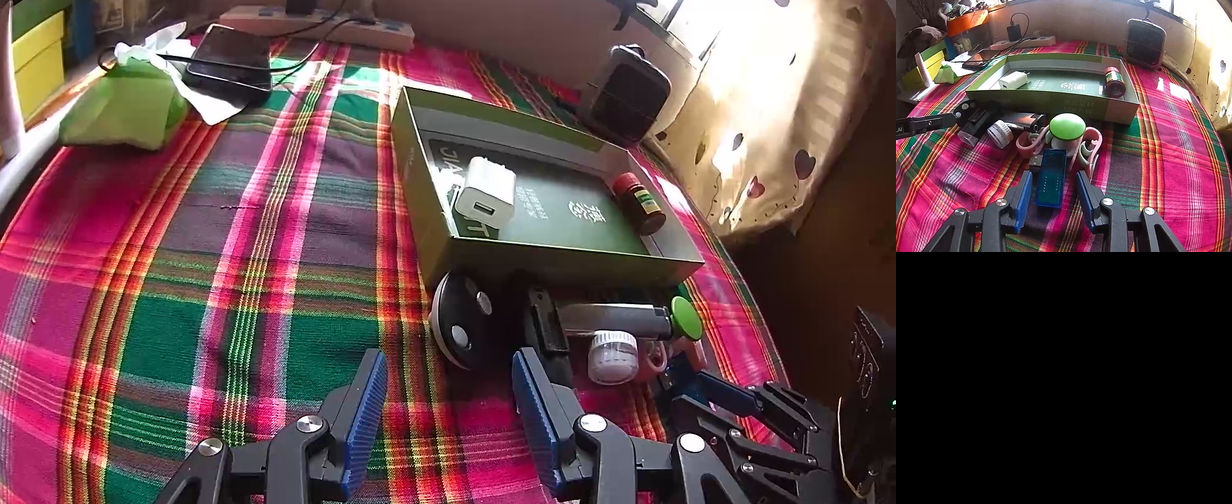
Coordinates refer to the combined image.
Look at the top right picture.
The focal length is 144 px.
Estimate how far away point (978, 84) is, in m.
0.211
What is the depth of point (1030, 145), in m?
0.149
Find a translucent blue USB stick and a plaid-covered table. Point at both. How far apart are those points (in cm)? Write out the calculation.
Translucent blue USB stick: at (1050, 181), depth ≈ 11.6 cm
Plaid-covered table: at (1158, 157), depth ≈ 13.3 cm
Difference in the image plane ≈ 12.5 cm
Depth difference = 13.3 - 11.6 = 1.7 cm
Straight-line distance = sqrt(difference in the image plane^2 + depth difference^2) = sqrt(12.5^2 + 1.7^2) = 12.6 cm
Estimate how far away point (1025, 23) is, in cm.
46.9
